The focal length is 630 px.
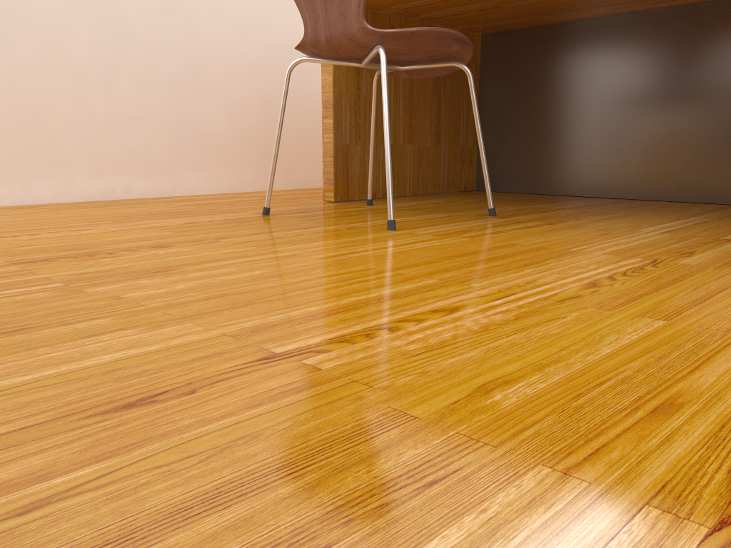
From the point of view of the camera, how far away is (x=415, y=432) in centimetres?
36

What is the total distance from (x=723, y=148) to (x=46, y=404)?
1882mm

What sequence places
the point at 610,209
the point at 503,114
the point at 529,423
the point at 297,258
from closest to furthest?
the point at 529,423, the point at 297,258, the point at 610,209, the point at 503,114

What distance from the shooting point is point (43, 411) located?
39 centimetres

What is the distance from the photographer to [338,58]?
1420mm

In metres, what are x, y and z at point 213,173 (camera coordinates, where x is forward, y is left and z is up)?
(2.22, 0.54, 0.35)

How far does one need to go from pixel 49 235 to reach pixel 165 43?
3.56ft

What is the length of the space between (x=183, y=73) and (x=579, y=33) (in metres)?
1.29

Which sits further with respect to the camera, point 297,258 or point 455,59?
point 455,59

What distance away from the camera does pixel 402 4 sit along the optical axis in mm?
1798

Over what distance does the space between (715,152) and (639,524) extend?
181 centimetres

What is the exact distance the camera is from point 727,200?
179 centimetres

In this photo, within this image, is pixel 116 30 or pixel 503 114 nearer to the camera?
pixel 116 30

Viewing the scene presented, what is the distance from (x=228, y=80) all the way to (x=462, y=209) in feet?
3.44

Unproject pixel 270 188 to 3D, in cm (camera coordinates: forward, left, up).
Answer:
(151, 23, 21)

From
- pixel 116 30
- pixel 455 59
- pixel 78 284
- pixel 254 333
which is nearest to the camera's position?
pixel 254 333

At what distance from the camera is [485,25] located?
2.10 m

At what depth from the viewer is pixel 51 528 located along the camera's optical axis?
271 millimetres

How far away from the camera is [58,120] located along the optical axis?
72.3 inches

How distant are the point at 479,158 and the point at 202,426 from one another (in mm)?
2106

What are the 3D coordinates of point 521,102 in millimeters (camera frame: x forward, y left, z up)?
(2192, -540, 594)

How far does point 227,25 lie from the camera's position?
2.18 metres

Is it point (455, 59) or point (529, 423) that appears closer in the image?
point (529, 423)
